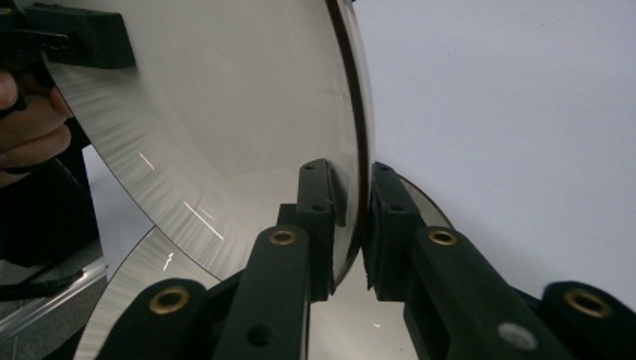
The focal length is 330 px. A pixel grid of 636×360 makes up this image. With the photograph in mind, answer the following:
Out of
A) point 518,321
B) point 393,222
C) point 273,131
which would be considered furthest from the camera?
point 273,131

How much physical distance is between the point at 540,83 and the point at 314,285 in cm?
26.1

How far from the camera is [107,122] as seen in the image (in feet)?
0.58

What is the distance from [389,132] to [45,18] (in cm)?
20.9

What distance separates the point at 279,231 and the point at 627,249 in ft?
0.57

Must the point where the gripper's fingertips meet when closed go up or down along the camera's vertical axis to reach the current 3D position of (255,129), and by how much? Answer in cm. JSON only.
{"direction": "up", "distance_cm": 2.7}

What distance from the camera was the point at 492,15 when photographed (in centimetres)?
33.7

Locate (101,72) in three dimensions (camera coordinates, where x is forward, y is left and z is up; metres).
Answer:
(0.168, 0.112, 0.056)

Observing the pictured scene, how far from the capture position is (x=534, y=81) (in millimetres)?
250

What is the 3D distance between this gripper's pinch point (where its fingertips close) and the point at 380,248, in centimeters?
3.9

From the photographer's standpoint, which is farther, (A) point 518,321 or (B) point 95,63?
(B) point 95,63

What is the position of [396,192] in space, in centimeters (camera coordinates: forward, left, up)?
(8.4, -2.0, -0.3)

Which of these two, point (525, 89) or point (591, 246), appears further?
point (525, 89)

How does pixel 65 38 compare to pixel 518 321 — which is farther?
pixel 65 38

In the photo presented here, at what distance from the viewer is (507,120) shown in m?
0.23

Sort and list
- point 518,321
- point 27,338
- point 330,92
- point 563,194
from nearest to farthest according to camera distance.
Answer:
point 518,321 < point 330,92 < point 563,194 < point 27,338

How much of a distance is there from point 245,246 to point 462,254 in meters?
0.12

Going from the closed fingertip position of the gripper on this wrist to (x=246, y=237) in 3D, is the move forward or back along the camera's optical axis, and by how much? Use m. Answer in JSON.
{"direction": "forward", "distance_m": 0.050}

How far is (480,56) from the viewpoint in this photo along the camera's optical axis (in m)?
0.29

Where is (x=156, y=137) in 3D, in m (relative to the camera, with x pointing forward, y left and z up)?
(0.174, 0.086, 0.023)

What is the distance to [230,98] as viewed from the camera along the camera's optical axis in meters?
0.14

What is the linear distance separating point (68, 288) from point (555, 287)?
1.46m

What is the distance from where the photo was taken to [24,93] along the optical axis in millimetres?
180

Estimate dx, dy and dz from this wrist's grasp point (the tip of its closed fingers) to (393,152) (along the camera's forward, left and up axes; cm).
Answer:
(12.4, -4.6, 2.6)

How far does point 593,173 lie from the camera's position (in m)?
0.18

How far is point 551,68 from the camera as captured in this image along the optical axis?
0.838ft

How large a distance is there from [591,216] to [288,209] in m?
0.17
